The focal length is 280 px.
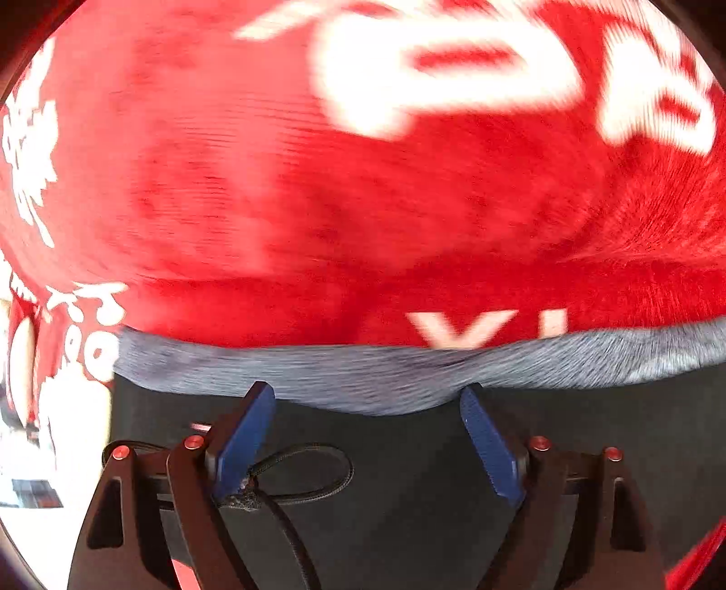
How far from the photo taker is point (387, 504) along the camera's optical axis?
111mm

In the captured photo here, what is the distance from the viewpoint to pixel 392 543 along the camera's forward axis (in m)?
0.10

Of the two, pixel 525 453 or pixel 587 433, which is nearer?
pixel 525 453

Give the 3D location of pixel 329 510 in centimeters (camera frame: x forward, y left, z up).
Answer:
(11.9, 1.8, -10.7)

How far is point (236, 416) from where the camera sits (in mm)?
77

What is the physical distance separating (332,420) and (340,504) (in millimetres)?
49

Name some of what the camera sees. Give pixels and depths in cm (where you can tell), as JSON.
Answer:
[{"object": "pants", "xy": [409, 477], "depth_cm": 11.1}, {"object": "grey band", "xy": [318, 372]}]

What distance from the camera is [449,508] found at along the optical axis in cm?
10.6

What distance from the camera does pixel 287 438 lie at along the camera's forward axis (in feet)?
0.41

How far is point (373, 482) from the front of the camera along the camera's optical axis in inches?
4.47

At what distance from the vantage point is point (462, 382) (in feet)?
0.33

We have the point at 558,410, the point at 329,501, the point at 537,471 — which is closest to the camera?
the point at 537,471

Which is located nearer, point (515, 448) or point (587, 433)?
point (515, 448)

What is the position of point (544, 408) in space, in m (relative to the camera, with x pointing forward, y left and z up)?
(0.093, -0.076, -0.042)

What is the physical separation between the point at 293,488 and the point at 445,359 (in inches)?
4.27

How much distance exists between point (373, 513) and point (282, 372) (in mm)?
85

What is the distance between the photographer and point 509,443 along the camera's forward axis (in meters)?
0.06

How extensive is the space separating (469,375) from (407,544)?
9.7 cm
